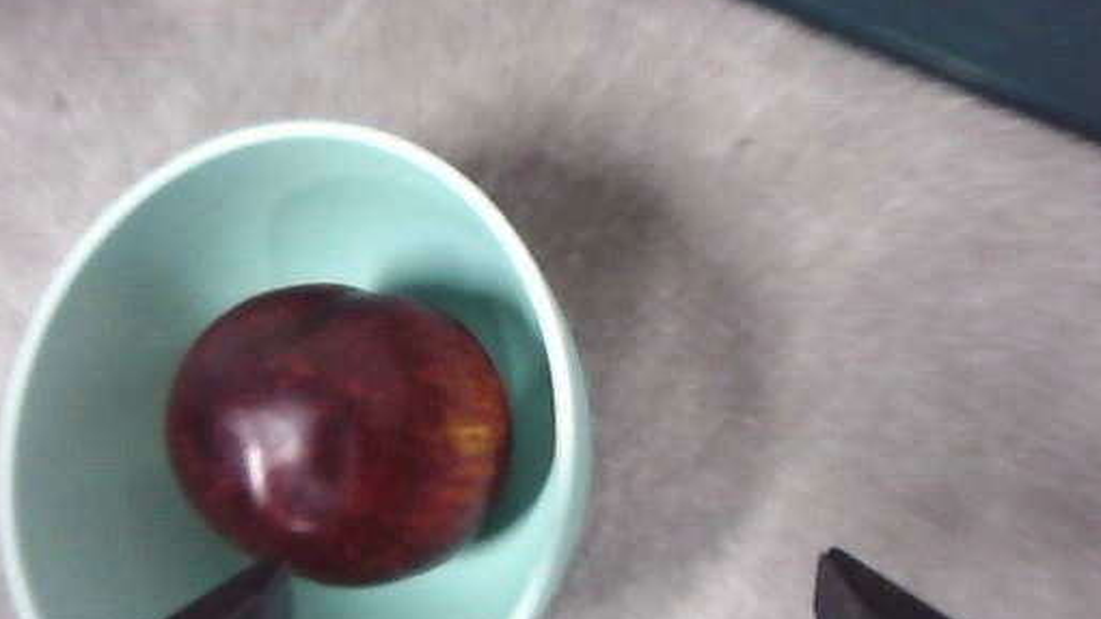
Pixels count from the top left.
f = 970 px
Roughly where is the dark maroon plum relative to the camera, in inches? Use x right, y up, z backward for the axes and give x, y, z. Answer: (-1.4, -0.5, -6.6)
